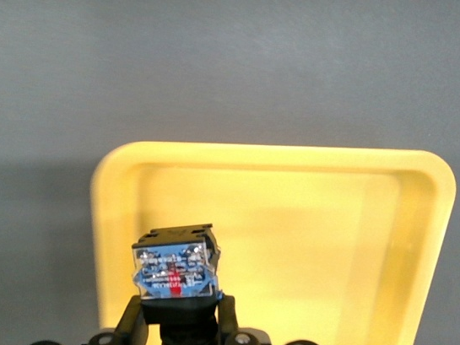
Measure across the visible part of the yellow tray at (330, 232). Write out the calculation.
Physical size ≈ 27.8 cm
Edge pixels: (92, 195), (431, 281)
Size in pixels = √((431 − 92)² + (281 − 195)²) = 350 px
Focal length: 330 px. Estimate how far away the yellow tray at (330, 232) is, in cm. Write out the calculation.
Depth = focal length × physical size ÷ size in pixels = 330 × 27.8 ÷ 350 = 26.2 cm
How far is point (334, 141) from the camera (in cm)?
25.7
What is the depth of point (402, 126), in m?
0.255
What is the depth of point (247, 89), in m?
0.243
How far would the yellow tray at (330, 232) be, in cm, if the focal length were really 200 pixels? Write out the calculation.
Depth = focal length × physical size ÷ size in pixels = 200 × 27.8 ÷ 350 = 15.9 cm
